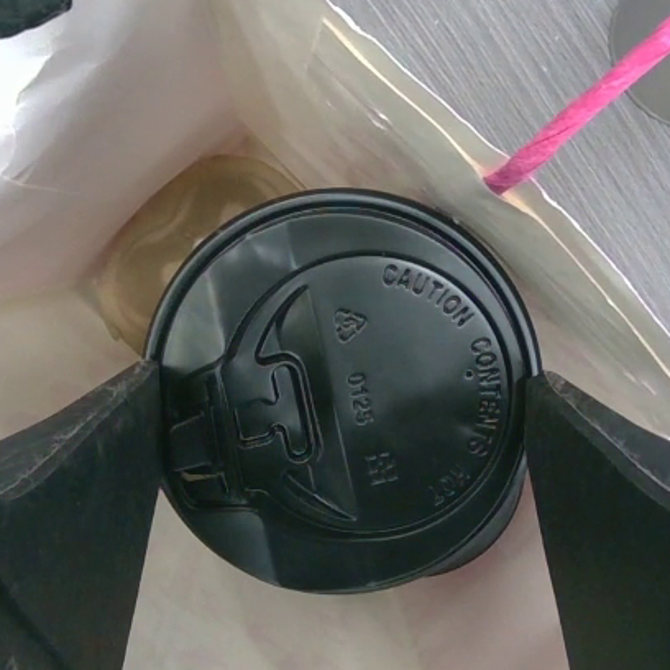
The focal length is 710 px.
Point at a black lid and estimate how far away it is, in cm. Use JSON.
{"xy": [342, 348], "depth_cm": 14.3}
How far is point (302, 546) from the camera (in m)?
0.144
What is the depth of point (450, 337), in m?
0.144
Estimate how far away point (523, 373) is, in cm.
14.5
